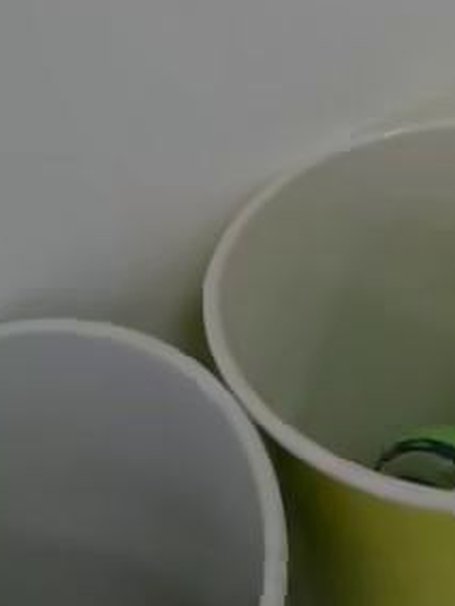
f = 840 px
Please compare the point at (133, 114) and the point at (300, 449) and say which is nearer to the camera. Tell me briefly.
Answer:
The point at (300, 449), by the look of it.
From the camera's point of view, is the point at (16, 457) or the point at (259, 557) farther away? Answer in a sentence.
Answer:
The point at (16, 457), it's more distant.
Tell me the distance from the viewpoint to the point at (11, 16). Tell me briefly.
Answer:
Approximately 285 millimeters.
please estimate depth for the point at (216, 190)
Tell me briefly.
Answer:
370 millimeters.
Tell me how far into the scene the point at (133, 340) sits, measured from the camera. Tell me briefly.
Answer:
Around 322 millimeters.
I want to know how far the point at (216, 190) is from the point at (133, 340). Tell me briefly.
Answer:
approx 85 millimeters
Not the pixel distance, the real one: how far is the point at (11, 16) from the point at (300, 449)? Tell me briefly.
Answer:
177 millimeters
